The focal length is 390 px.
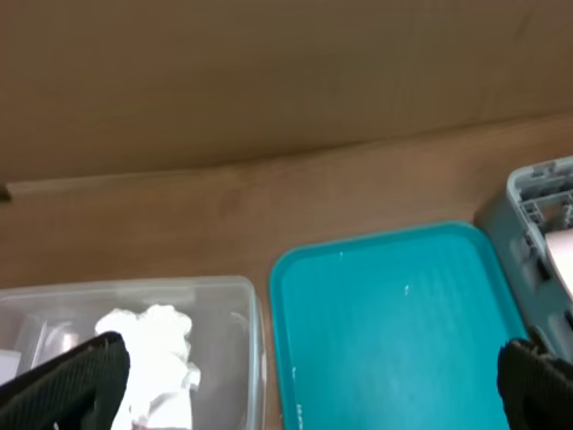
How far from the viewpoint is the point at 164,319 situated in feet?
1.618

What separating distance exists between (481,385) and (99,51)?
56.9 centimetres

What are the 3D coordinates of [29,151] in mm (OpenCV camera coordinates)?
(-358, -89, 566)

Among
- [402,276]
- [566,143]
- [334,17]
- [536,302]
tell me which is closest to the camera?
[334,17]

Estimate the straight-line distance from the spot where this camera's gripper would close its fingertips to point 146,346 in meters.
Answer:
0.409

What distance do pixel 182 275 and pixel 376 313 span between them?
273mm

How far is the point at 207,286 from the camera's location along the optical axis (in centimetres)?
43.8

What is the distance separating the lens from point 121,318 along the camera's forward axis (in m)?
0.468

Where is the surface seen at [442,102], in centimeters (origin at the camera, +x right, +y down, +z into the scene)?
(22.3, -16.1, 53.9)

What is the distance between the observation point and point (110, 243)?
0.593 m

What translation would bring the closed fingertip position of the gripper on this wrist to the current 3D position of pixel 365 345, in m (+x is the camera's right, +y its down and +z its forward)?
(0.093, 0.129, 0.382)

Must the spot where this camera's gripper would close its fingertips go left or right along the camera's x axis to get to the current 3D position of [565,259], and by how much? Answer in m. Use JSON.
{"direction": "right", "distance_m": 0.286}

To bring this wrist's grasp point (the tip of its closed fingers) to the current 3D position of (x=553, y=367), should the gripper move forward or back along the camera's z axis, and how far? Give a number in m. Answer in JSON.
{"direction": "back", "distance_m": 0.023}

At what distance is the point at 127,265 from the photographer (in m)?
0.573

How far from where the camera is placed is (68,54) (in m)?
0.423

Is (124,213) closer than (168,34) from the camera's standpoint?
No

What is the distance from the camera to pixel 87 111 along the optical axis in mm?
502

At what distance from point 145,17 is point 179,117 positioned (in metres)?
0.149

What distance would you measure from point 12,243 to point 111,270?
174mm

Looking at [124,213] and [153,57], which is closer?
[153,57]

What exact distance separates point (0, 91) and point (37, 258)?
248 mm

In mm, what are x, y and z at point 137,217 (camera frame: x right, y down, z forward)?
(-225, 5, 608)

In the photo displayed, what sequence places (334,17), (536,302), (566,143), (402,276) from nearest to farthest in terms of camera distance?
(334,17)
(536,302)
(402,276)
(566,143)

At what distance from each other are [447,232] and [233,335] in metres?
0.321

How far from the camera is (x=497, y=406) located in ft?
1.403

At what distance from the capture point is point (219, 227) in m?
0.583

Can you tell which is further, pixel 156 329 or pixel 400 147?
pixel 400 147
